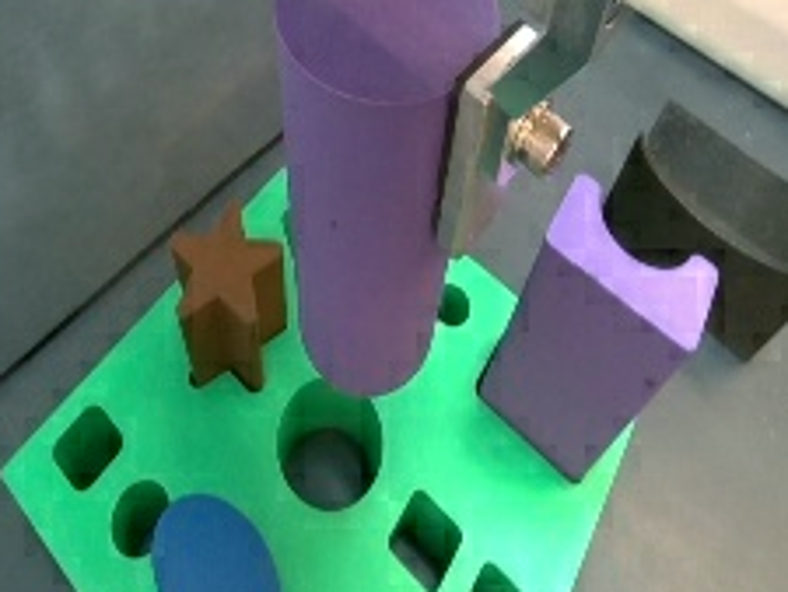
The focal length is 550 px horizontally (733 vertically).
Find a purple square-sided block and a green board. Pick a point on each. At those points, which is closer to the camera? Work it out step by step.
Purple square-sided block: pixel (597, 334), depth ≈ 21.4 cm
Green board: pixel (495, 541), depth ≈ 25.5 cm
Compare the depths: 21.4 < 25.5
Closer: purple square-sided block
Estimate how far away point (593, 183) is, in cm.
22.3
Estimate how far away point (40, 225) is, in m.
0.33
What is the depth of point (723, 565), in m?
0.31
